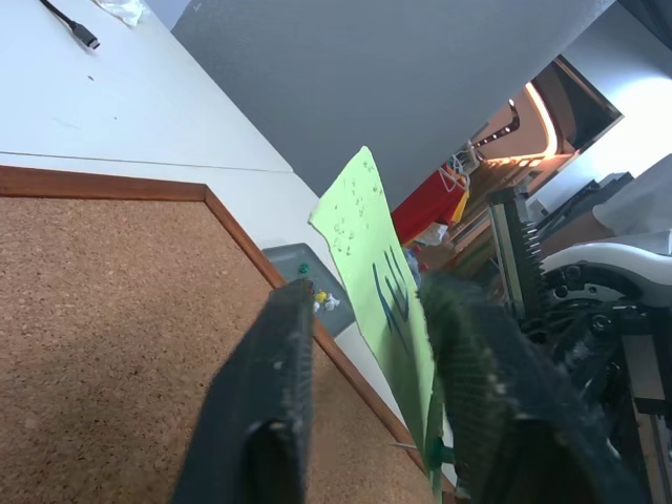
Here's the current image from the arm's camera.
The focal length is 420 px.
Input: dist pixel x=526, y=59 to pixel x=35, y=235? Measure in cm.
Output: 89 cm
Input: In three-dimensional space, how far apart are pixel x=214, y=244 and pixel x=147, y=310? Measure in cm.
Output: 10 cm
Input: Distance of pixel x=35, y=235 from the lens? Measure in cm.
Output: 18 cm
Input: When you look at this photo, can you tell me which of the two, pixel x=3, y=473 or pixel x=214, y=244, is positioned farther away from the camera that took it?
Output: pixel x=214, y=244
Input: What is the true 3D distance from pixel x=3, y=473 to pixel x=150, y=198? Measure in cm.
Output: 18 cm
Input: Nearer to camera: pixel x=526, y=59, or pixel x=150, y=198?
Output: pixel x=150, y=198
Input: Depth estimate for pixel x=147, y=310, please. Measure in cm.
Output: 19 cm
